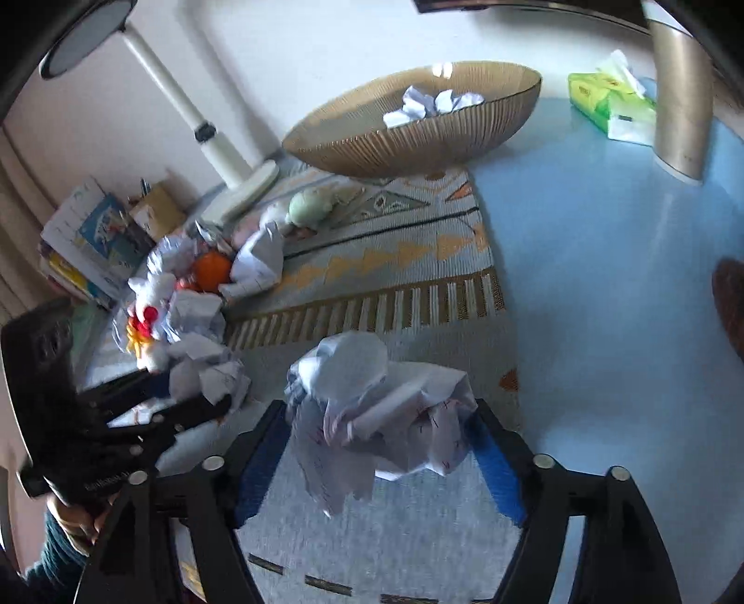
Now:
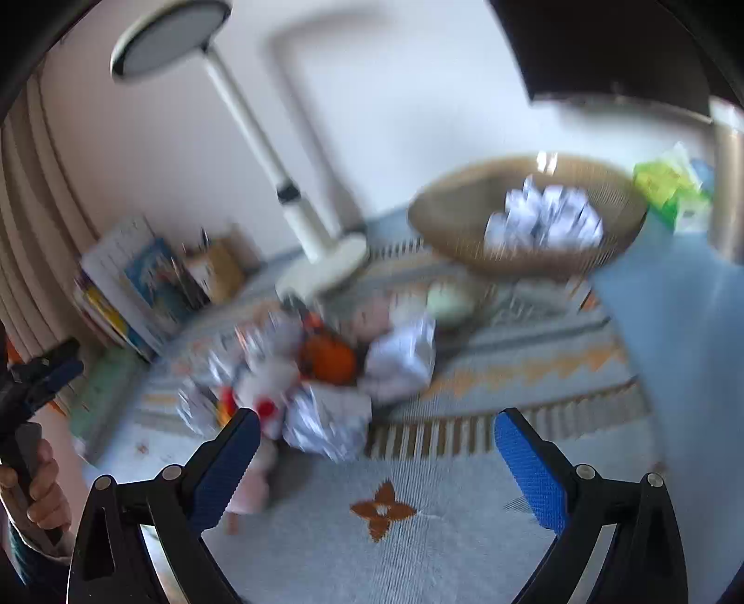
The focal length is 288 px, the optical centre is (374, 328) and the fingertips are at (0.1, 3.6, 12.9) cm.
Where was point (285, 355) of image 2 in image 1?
[177, 271]
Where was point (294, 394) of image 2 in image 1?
[170, 302]
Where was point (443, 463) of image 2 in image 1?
[268, 352]
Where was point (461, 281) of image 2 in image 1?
[327, 187]
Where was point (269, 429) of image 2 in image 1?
[155, 332]
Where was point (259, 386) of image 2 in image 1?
[147, 299]
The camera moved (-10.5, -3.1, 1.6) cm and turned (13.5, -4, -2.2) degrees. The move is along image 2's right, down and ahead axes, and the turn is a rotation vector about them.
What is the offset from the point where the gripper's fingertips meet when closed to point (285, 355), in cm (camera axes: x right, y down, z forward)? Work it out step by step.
Match in image 1: (177, 271)
Lens distortion: too large to triangulate
Depth ≈ 22.4 cm
Right of the camera ≈ -7.2 cm
Down from the camera ≈ 2.2 cm
Offset = (right, down, depth) - fingertips = (-7.2, 2.2, 22.4) - (0.1, 3.6, 12.9) = (-7.3, -1.4, 9.5) cm
If I closed now, would that point be between the fingertips? no
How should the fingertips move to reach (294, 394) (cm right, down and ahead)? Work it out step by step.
Match in image 1: (170, 302)
Lens distortion: too large to triangulate
Depth ≈ 19.8 cm
Right of the camera ≈ -5.8 cm
Down from the camera ≈ 4.8 cm
Offset = (right, down, depth) - fingertips = (-5.8, 4.8, 19.8) - (0.1, 3.6, 12.9) = (-5.9, 1.2, 6.9) cm
If I closed now, would that point be between the fingertips? no
